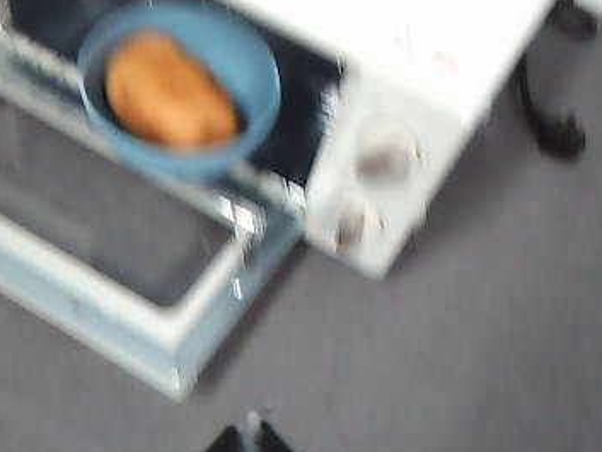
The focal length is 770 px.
Q1. Tell me which way the orange-brown potato should move sideways to be centred in the frame.
A1. right

Q2. Is the orange-brown potato less wide than 1 inch? Return a boolean.
A2. False

